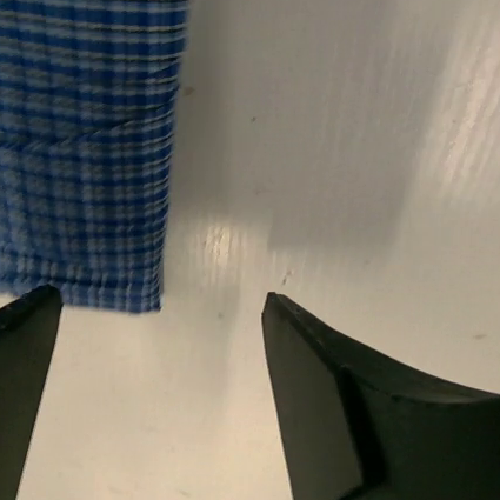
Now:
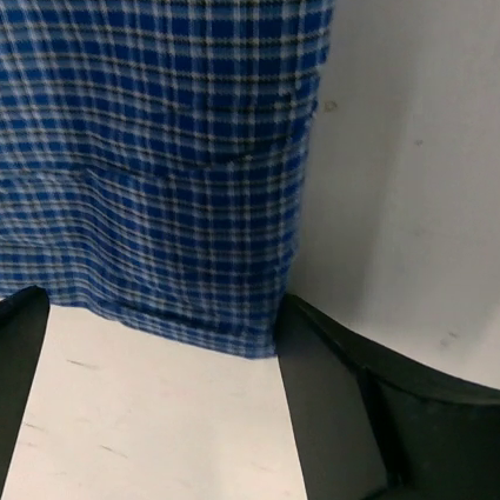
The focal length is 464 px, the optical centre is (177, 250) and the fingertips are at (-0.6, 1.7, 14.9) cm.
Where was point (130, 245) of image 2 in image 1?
[21, 214]
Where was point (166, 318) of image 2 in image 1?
[57, 281]
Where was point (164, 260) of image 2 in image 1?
[55, 224]
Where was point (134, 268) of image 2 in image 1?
[26, 236]
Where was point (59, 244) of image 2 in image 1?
out of view
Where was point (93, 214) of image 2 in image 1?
out of view
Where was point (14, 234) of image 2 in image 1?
out of view
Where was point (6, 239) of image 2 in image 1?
out of view
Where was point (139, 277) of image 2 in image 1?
[31, 244]
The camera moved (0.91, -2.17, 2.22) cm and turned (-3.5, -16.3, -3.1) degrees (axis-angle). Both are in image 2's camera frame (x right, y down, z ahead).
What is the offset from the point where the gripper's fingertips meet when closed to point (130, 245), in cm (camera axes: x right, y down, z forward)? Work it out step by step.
Match in image 1: (21, 214)
Lens distortion: small
With the camera's turn undone = (21, 214) rotated by (3.5, 16.3, 3.1) degrees = (161, 183)
Parallax in y = 183 − 245 = -62 px
Pixels from centre = 183 − 250 = -67 px
Depth = (focal length × move down − pixels from centre × move ahead) / parallax = (464 × (-2.17) − (-67) × 2.22) / (-62) = (-1006.88 − (-148.74)) / (-62) = -858.14 / (-62) = 13.8 cm
Right of the camera = (x − centre x) × depth / focal length = (130 − 177) × 13.8 / 464 = -1.4 cm
Down from the camera = (y − centre y) × depth / focal length = (245 − 250) × 13.8 / 464 = -0.1 cm
Offset = (right, down, depth) − fingertips = (-1.4, -0.1, 13.8) − (-0.6, 1.7, 14.9) = (-0.8, -1.8, -1.1) cm
Between the fingers? no
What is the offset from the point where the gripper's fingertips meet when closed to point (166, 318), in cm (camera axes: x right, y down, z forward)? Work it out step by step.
Match in image 1: (57, 281)
Lens distortion: small
With the camera's turn undone = (57, 281) rotated by (3.5, 16.3, 3.1) degrees = (191, 249)
Parallax in y = 249 − 318 = -69 px
Pixels from centre = 249 − 250 = -1 px
Depth = (focal length × move down − pixels from centre × move ahead) / parallax = (464 × (-2.17) − (-1) × 2.22) / (-69) = (-1006.88 − (-2.22)) / (-69) = -1004.66 / (-69) = 14.6 cm
Right of the camera = (x − centre x) × depth / focal length = (166 − 177) × 14.6 / 464 = -0.3 cm
Down from the camera = (y − centre y) × depth / focal length = (318 − 250) × 14.6 / 464 = 2.1 cm
Offset = (right, down, depth) − fingertips = (-0.3, 2.1, 14.6) − (-0.6, 1.7, 14.9) = (0.3, 0.4, -0.3) cm
Between the fingers? yes
